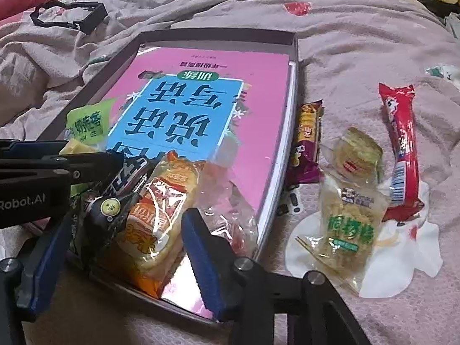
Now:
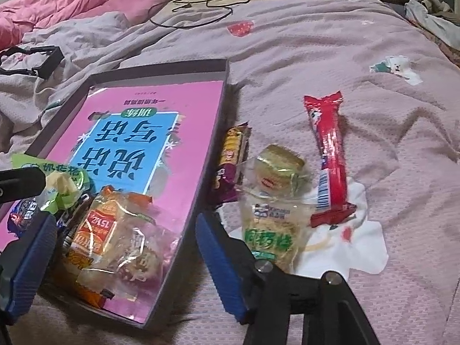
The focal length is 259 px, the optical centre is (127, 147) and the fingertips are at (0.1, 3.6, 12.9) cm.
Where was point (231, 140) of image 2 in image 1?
[306, 117]
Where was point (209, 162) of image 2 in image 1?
[288, 136]
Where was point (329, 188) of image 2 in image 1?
[405, 181]
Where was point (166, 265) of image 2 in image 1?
[252, 245]
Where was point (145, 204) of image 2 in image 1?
[218, 175]
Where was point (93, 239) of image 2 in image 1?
[157, 213]
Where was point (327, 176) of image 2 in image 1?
[404, 169]
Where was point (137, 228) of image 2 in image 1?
[211, 203]
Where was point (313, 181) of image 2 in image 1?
[385, 173]
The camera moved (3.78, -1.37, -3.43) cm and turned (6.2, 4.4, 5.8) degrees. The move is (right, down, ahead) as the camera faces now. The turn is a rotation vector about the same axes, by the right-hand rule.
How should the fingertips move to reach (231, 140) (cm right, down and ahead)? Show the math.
In image 1: (306, 117)
Lens distortion: too large to triangulate
Estimated depth ≈ 22.2 cm
Right of the camera ≈ 9.4 cm
Down from the camera ≈ -0.7 cm
Offset = (right, down, depth) - fingertips = (9.4, -0.7, 22.2) - (0.1, 3.6, 12.9) = (9.3, -4.3, 9.3) cm
Between the fingers? no
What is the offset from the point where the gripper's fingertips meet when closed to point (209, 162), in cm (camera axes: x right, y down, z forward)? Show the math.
In image 1: (288, 136)
Lens distortion: too large to triangulate
Estimated depth ≈ 19.8 cm
Right of the camera ≈ 6.5 cm
Down from the camera ≈ 1.1 cm
Offset = (right, down, depth) - fingertips = (6.5, 1.1, 19.8) - (0.1, 3.6, 12.9) = (6.4, -2.5, 6.9) cm
Between the fingers? no
